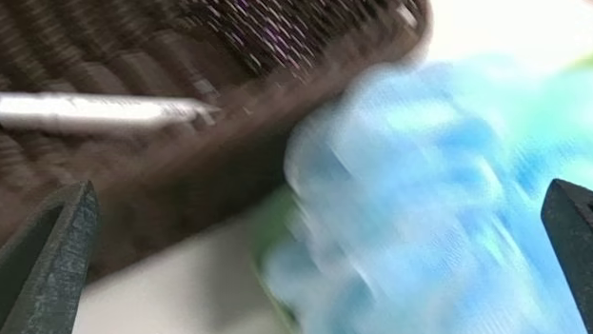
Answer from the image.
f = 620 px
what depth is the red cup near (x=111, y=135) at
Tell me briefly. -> There isn't a red cup in this view.
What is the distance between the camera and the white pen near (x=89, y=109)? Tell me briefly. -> Close to 30.2 cm.
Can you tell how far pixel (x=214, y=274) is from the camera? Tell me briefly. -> The depth is 26.5 cm.
